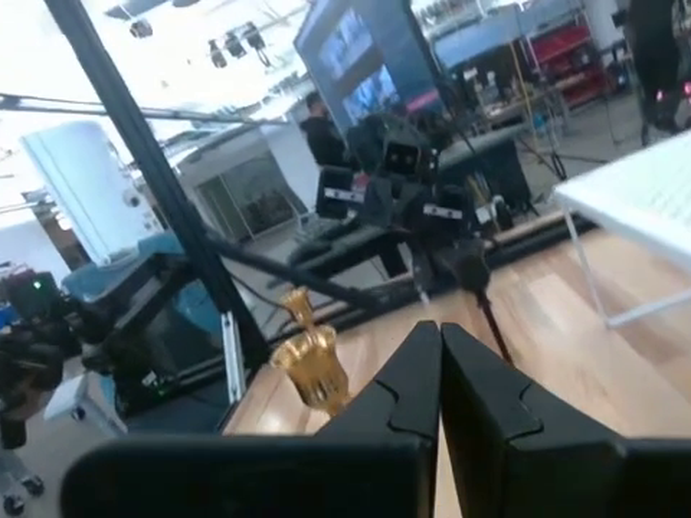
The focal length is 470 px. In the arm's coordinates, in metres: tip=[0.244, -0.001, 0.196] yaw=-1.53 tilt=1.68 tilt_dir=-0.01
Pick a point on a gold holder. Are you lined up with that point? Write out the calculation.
Gold holder: at (305, 359)
Going straight down, the gripper lands: below the image
Offset right in the image: about -0.065 m
Offset up in the image: about 0.091 m
Image right, in the arm's axes = (cos(yaw), sin(yaw)) = (cos(-1.53), sin(-1.53)) = (0.041, -0.999)
Image up, in the arm's axes = (-sin(yaw), cos(yaw)) = (0.999, 0.041)
Move = offset right * image right + offset up * image up = -0.065 * (0.041, -0.999) + 0.091 * (0.999, 0.041) = (0.088, 0.069) m
New position = tip + move = (0.244, -0.001) + (0.088, 0.069) = (0.332, 0.068) m
Length of the move = sqrt(0.088^2 + 0.069^2) = 0.112 m
Lined up (within 0.02 m)? 0.112 >= 0.02, so no
